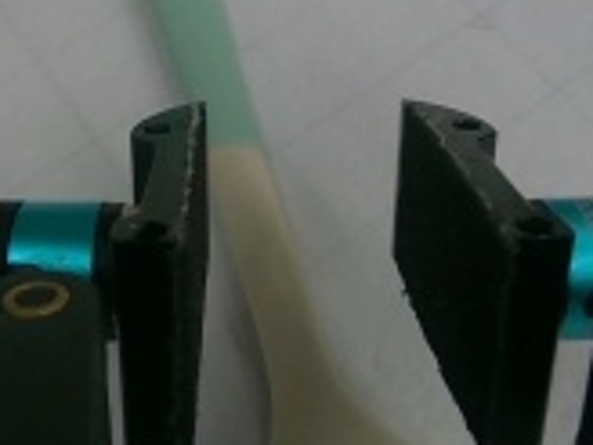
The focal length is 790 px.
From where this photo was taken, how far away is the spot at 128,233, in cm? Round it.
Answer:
7 centimetres
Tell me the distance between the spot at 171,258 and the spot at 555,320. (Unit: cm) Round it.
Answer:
3 centimetres
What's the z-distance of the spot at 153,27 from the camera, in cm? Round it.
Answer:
14 centimetres
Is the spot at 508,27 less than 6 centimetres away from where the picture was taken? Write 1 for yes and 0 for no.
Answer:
0
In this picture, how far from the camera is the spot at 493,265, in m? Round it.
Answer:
0.07 metres
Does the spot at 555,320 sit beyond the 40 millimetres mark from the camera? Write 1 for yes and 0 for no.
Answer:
1
